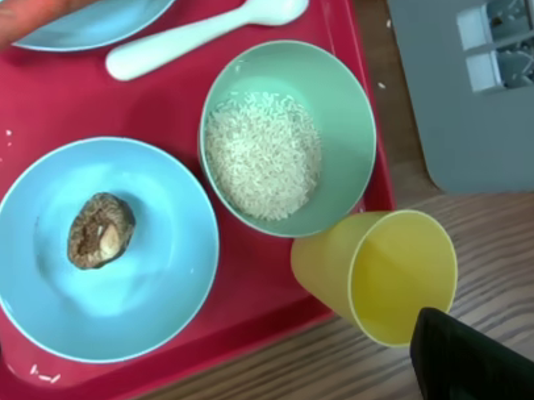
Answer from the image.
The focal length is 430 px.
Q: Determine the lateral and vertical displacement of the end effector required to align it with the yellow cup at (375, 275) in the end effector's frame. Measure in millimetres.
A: right 114 mm / down 115 mm
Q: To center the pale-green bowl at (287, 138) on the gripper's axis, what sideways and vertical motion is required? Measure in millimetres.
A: right 55 mm / down 34 mm
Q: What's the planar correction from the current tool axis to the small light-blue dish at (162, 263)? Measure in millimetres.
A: left 29 mm / down 97 mm
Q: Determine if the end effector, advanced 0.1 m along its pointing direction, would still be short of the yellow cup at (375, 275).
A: yes
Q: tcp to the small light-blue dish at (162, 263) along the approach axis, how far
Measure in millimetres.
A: approx. 151 mm
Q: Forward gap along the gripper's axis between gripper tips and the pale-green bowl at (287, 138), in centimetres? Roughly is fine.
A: approx. 21 cm
